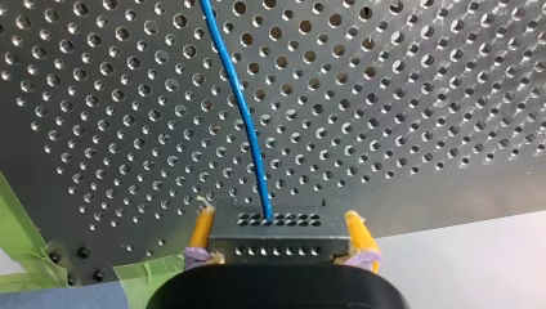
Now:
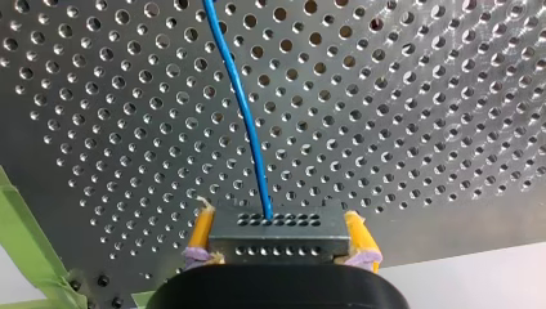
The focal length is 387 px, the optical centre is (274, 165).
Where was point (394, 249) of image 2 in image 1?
[382, 218]
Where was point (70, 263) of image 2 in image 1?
[48, 235]
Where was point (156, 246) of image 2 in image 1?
[137, 216]
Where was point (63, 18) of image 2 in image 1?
out of view
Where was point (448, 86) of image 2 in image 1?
[437, 48]
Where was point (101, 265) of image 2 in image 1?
[81, 237]
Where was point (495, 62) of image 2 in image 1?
[485, 22]
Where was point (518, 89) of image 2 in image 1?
[508, 51]
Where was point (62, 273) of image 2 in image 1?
[41, 245]
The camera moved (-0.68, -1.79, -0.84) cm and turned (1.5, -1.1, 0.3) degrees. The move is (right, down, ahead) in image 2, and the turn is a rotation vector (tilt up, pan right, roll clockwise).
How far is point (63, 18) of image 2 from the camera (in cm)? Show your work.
Same point in image 1: out of view, so can't triangulate
Depth ≈ 25.2 cm
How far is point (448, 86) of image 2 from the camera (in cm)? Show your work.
Same point in image 1: (437, 48)
Lens distortion: small
With the camera's turn undone = (437, 48) rotated by (-1.5, 1.1, -0.3) degrees = (444, 57)
Disparity in y = 57 - 86 = -29 px
Pixels from centre = 57 - 165 = -108 px
Depth = (focal length * move down - pixels from centre * move ahead) / disparity = (387 * (-1.79) - (-108) * (-0.84)) / (-29) = (-692.73 - 90.72) / (-29) = -783.45 / (-29) = 27.0 cm
